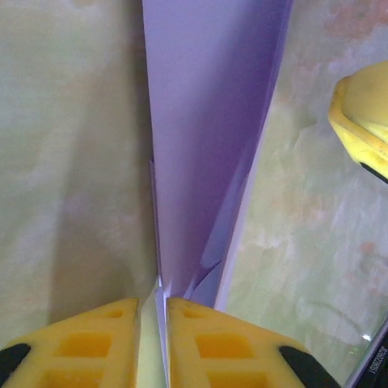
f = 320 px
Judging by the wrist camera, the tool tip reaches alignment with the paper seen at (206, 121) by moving up.
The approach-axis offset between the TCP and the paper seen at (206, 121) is 3.6 cm.
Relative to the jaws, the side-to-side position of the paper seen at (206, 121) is 1.7 cm to the right.
